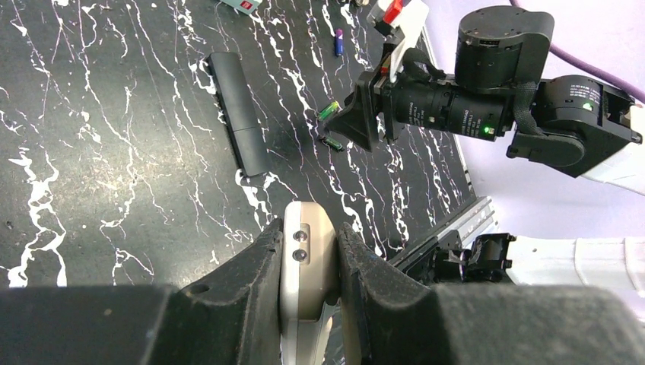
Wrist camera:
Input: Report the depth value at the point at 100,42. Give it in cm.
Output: About 31.6 centimetres
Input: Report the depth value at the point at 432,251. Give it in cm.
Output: About 60.2 centimetres
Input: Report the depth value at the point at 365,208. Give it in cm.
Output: About 52.1 centimetres
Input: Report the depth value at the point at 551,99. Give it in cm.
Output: About 29.1 centimetres
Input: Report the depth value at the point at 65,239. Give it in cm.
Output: About 27.8 centimetres
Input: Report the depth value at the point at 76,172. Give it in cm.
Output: About 28.9 centimetres
